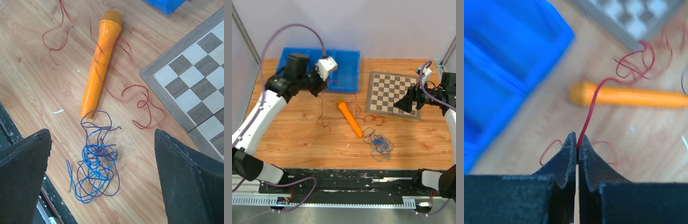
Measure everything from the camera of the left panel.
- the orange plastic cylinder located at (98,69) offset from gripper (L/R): 1.4 cm left
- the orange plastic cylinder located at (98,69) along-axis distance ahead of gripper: 24.7 cm
